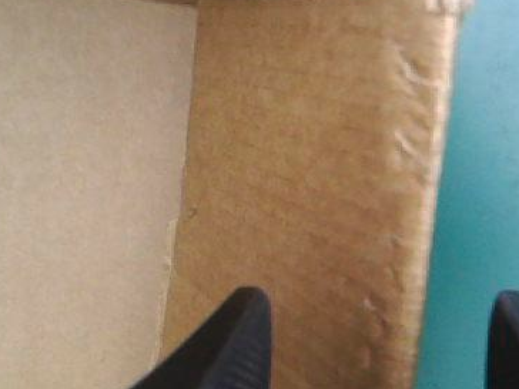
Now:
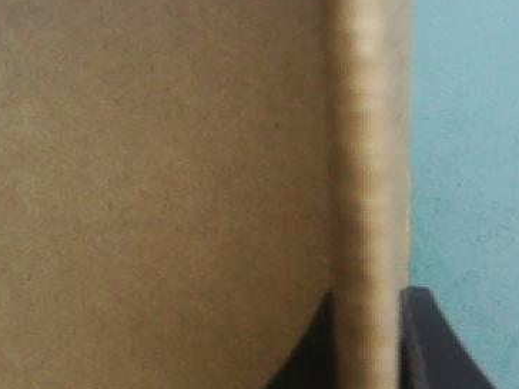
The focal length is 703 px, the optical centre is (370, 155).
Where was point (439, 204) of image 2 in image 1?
[485, 222]
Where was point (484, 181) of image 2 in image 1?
out of view
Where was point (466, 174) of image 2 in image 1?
out of view
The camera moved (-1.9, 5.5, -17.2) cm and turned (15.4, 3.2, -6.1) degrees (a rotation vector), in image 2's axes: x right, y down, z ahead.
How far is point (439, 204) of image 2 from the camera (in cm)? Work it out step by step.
Same point in image 1: (485, 222)
Lens distortion: small
With the camera's turn undone = (485, 222) rotated by (-15.4, -3.2, 6.1) degrees = (432, 432)
Parallax in y = 432 - 204 = 228 px
Pixels from centre = 432 - 155 = 277 px
Depth = (focal length * move down - pixels from centre * move ahead) / parallax = (703 * 5.5 - 277 * (-17.2)) / 228 = (3866.5 - (-4764.4)) / 228 = 8630.9 / 228 = 37.9 cm
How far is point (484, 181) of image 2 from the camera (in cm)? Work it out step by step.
Same point in image 1: out of view, so can't triangulate
Estimated depth ~ 38.1 cm
